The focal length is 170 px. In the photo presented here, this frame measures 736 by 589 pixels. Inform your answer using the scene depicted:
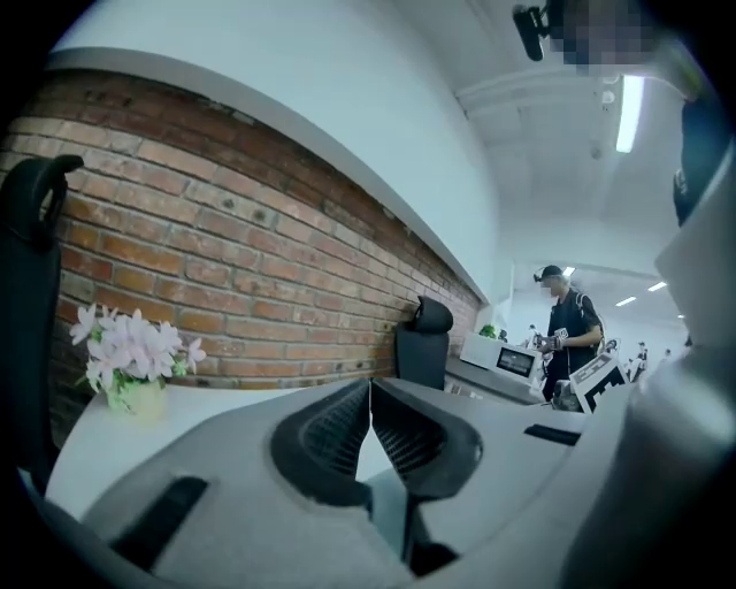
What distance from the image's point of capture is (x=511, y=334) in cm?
389.3

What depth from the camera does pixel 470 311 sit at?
183.4 centimetres

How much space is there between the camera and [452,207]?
33.12 inches

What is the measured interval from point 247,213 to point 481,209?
1.682 m

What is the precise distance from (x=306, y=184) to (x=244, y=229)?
0.750 ft

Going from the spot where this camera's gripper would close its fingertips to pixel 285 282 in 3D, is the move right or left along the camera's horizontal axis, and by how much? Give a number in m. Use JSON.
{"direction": "left", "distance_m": 0.241}

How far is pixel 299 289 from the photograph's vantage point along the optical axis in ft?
1.640

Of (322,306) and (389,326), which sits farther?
(389,326)

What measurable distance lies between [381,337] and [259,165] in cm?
78.0

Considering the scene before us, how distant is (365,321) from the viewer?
2.302 ft

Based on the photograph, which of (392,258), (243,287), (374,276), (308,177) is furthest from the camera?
(392,258)

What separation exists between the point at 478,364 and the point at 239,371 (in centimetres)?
156.5

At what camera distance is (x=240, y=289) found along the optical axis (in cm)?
38.9

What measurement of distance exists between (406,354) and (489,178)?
2.110 m

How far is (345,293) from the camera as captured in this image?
618mm

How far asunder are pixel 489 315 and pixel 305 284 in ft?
7.829

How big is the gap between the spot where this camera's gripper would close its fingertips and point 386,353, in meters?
0.763

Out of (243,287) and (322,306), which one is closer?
(243,287)

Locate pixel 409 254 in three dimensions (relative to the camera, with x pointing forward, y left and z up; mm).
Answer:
(855, -217, 196)

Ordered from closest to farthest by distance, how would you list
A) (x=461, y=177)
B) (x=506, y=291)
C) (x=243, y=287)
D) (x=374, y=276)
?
1. (x=243, y=287)
2. (x=374, y=276)
3. (x=461, y=177)
4. (x=506, y=291)

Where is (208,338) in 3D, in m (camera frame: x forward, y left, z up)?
(0.340, 0.399, -0.115)

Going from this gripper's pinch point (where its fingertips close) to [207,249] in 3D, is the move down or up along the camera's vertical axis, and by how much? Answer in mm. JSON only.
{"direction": "up", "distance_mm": 159}

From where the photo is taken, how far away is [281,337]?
0.477m

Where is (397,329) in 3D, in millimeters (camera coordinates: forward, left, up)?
(724, -129, -155)

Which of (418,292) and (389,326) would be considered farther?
(418,292)

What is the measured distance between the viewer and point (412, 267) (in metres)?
0.882

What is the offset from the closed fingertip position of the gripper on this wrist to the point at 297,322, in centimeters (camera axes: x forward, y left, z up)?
(39.7, 22.2, -3.6)
